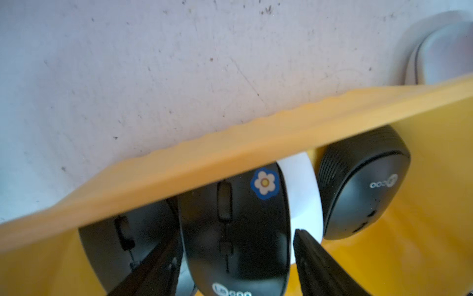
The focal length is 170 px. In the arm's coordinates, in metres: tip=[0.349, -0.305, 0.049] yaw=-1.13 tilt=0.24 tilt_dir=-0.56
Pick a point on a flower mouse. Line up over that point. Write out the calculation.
Flower mouse: at (234, 251)
Going straight down, the gripper lands at: (237, 239)
Error right in the picture ≈ -0.004 m
Error up in the picture ≈ 0.006 m (as if seen from straight overhead; perspective puts the point's pixel below the landing spot)
Picture right, in the arm's axes = (cos(yaw), sin(yaw)) = (cos(-1.13), sin(-1.13)) = (0.427, -0.904)
Picture up, in the arm's axes = (-sin(yaw), cos(yaw)) = (0.904, 0.427)
Move = error right × picture right + error up × picture up = -0.004 × (0.427, -0.904) + 0.006 × (0.904, 0.427) = (0.004, 0.006) m
Goal = tip + move = (0.349, -0.305) + (0.004, 0.006) = (0.353, -0.299) m
Length of the move = √(0.004² + 0.006²) = 0.007 m
Lined up before the move (within 0.02 m)? 0.007 < 0.02, so yes
